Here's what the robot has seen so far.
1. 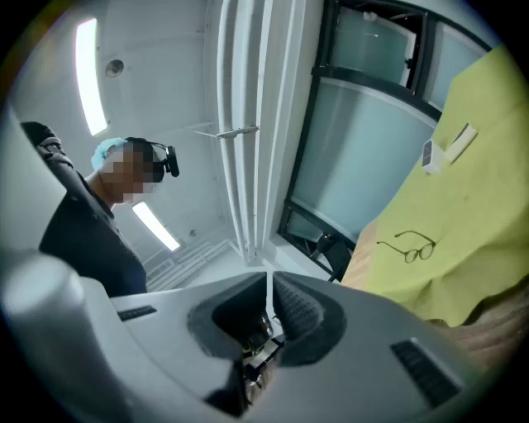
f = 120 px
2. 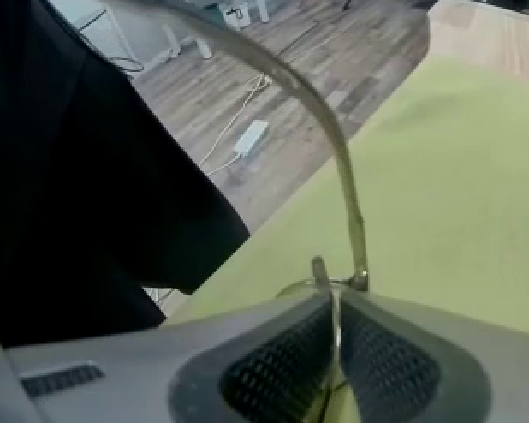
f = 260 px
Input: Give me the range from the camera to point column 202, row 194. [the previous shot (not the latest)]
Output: It's roughly 231 cm from the lens.
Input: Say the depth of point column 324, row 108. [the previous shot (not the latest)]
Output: Approximately 94 cm.
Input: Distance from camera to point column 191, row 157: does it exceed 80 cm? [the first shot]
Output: Yes.
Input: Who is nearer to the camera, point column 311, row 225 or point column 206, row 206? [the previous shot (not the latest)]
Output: Point column 311, row 225, I think.
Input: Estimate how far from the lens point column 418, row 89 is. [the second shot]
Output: That's 18 cm.
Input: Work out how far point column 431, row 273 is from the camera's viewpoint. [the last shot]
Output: Looks like 12 cm.
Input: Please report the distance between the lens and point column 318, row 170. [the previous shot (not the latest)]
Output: 136 cm from the camera.
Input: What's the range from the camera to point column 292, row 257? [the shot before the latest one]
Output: 222 cm from the camera.
